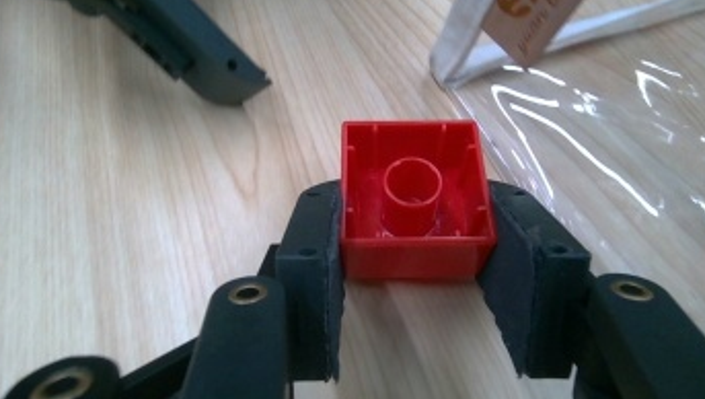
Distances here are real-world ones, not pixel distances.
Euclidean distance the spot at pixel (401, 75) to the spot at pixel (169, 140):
7.7 cm
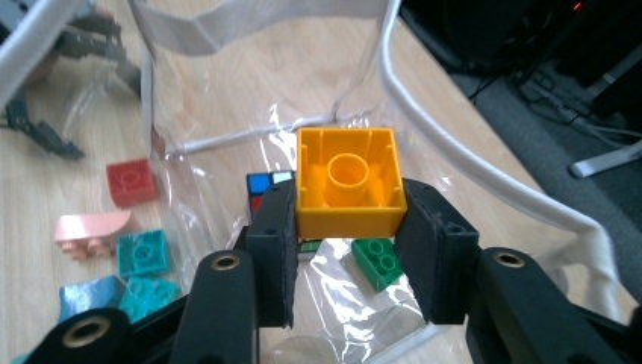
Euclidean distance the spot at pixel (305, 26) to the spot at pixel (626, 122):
192.5 cm
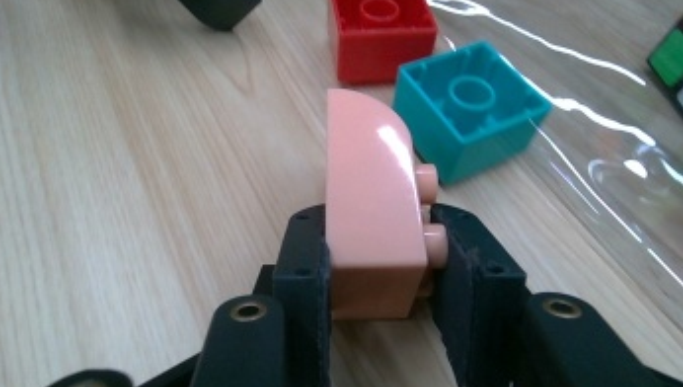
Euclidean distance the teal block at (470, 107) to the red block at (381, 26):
4.3 cm
